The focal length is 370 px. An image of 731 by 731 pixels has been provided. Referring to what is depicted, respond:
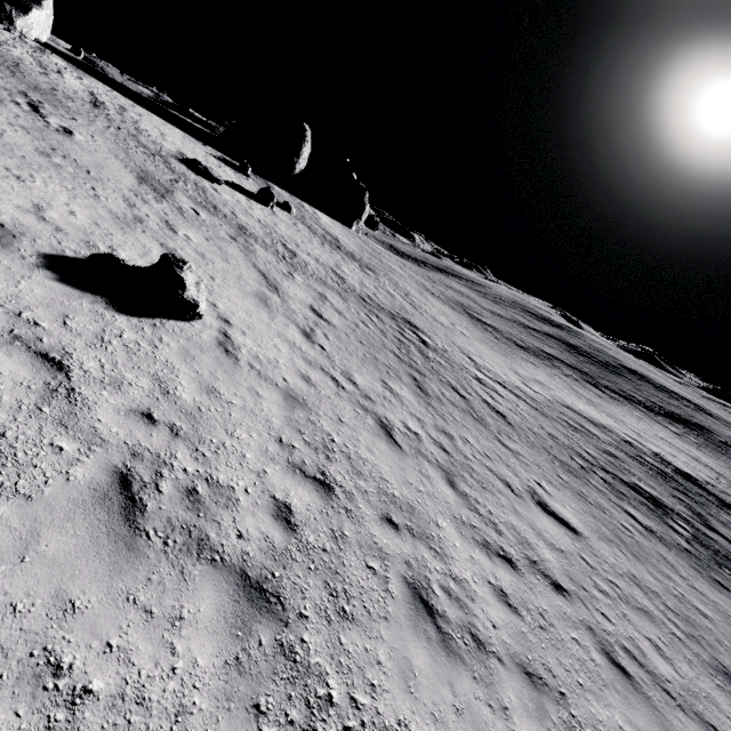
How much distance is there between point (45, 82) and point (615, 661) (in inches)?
1080

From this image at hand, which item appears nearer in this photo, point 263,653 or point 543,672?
point 263,653

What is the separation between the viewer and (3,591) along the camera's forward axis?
113 inches

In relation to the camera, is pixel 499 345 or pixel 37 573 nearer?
pixel 37 573

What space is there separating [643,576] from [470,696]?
8.33m

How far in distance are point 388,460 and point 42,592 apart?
579 centimetres

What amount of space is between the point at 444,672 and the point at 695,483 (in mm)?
25399

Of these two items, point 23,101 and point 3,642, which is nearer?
point 3,642

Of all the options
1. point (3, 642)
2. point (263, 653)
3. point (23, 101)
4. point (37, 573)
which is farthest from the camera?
point (23, 101)

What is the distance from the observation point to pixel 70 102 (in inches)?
637

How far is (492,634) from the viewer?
546 cm

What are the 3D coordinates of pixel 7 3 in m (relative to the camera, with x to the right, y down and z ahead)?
(-9.09, -9.18, 9.28)

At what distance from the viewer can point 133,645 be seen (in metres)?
3.06

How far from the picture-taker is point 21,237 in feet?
21.9

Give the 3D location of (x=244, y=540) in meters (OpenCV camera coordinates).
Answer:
(-1.46, 2.13, 4.44)

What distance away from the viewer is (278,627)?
12.6 ft

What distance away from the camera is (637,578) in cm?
952

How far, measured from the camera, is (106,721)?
2650 mm

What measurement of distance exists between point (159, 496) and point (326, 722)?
9.33 feet

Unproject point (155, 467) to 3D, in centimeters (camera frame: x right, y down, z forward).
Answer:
(-259, 126, 452)

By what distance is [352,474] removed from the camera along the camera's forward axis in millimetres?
6734

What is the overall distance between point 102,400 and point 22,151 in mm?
9349

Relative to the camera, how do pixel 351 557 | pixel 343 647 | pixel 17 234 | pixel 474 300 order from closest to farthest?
pixel 343 647 < pixel 351 557 < pixel 17 234 < pixel 474 300
